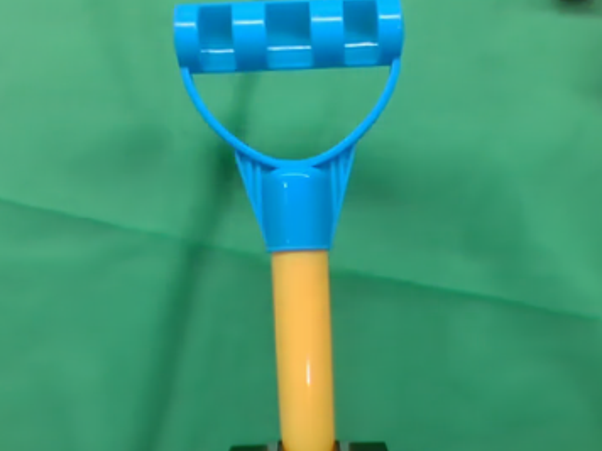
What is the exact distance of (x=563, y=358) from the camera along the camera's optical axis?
30.4 cm

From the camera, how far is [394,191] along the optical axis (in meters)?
0.321

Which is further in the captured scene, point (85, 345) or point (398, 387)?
point (85, 345)

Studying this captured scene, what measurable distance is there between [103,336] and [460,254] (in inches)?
6.18

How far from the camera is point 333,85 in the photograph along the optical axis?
0.329 meters

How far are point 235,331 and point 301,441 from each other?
163mm

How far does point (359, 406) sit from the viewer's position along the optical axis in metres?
0.314

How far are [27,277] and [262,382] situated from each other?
0.376ft

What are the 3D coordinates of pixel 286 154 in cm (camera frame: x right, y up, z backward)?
(-0.6, 3.0, -32.9)

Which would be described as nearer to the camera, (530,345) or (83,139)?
(530,345)

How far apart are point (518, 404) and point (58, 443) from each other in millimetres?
195

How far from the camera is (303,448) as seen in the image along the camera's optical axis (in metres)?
0.163

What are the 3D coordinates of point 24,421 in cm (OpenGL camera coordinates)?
(-12.0, -8.5, -33.4)

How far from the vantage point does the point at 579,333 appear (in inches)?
11.94

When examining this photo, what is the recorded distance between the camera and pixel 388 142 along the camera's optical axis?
32.3 cm

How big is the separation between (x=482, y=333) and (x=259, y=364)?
0.094 metres

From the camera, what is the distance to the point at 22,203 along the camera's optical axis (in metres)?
0.344

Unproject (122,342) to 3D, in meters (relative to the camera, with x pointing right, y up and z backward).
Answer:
(-0.077, -0.050, -0.331)

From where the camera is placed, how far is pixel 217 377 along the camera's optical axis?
324 millimetres

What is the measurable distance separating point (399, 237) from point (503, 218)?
0.141ft
